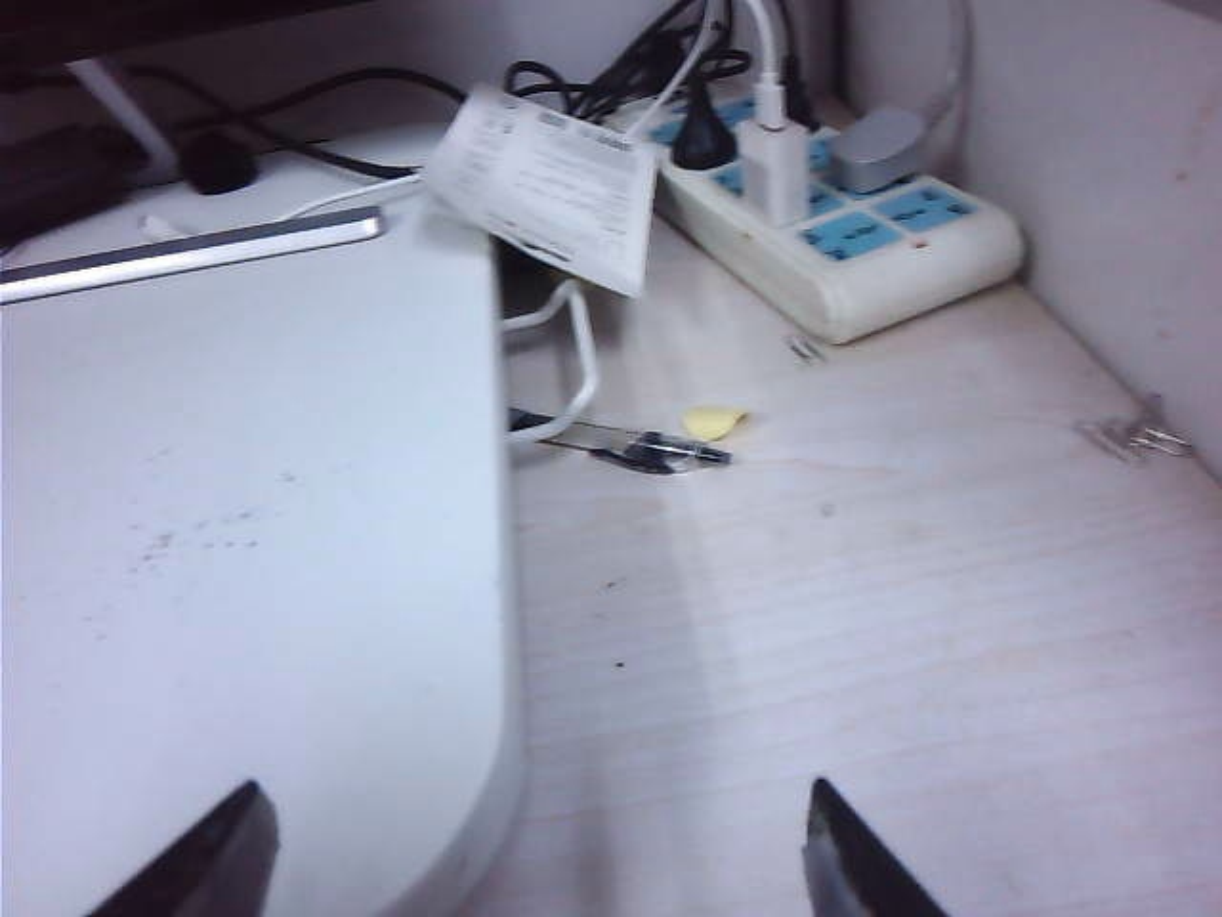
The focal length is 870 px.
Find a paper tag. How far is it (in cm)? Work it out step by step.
Position in the image: (554, 182)
Opposite edges: (439, 145), (650, 224)
Size in the image = √((650 − 439)² + (224 − 145)²) = 225 px
Actual size ≈ 10.6 cm
Distance = focal length × actual size ÷ size in the image = 870 × 10.6 ÷ 225 = 41.0 cm
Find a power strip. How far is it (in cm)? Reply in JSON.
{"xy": [875, 258], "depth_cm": 37.0}
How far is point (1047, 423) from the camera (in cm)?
33.1
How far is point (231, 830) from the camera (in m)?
0.083
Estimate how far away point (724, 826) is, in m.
0.229
